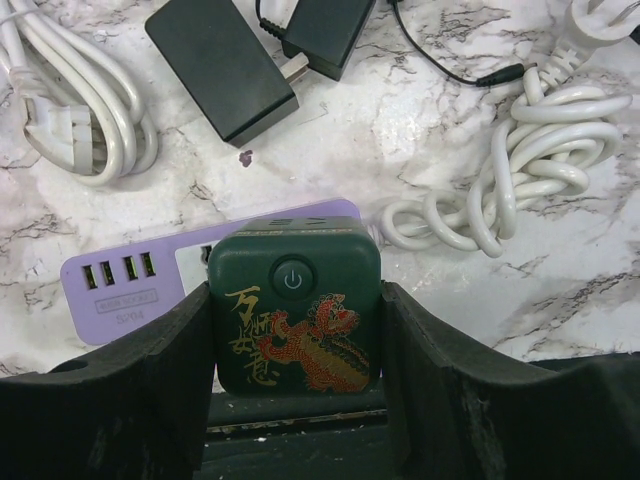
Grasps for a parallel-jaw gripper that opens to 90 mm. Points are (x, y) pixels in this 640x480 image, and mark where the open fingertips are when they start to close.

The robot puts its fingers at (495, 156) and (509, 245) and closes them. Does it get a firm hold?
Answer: No

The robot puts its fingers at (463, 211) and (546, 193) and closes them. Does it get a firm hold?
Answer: Yes

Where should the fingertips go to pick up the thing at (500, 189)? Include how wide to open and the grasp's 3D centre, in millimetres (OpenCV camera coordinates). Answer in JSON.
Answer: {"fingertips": [[474, 202], [530, 203]], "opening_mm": 28, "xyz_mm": [90, -20, 195]}

